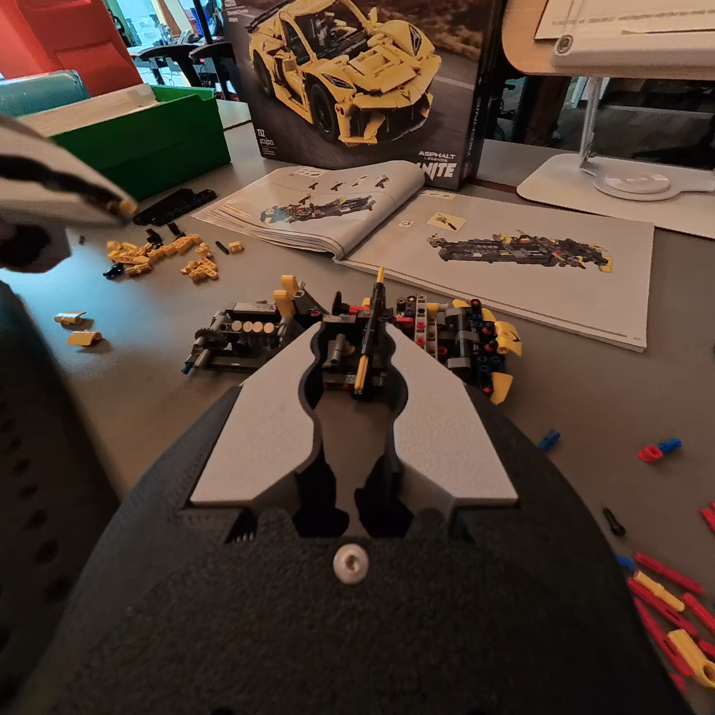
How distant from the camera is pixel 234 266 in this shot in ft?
1.101

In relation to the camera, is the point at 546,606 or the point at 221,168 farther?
the point at 221,168

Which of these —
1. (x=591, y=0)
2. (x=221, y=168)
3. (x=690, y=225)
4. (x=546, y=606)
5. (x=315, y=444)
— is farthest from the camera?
(x=221, y=168)

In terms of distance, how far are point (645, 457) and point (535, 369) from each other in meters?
0.074

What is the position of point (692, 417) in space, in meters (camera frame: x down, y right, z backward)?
(0.036, 0.203, -0.181)

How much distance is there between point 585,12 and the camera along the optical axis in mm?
259

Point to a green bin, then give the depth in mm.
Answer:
(147, 135), 443 mm

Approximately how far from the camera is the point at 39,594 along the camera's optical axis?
135 millimetres

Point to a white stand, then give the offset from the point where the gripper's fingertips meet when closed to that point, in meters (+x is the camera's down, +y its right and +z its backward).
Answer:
(619,181), offset (-0.195, 0.313, -0.206)

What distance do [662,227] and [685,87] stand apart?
353.2 cm

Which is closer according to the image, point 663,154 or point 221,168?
point 221,168

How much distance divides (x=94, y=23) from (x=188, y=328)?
1401mm

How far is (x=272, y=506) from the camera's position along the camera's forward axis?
6.5 centimetres

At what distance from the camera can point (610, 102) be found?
2.699 m

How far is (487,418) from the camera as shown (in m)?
0.083

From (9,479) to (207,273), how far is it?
0.731 ft

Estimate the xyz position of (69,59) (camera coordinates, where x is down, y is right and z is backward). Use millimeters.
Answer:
(-923, -891, -927)

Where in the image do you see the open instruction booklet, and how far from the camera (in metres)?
[387, 232], 0.343 metres

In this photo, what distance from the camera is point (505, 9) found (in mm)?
299

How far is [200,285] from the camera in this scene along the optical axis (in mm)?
317
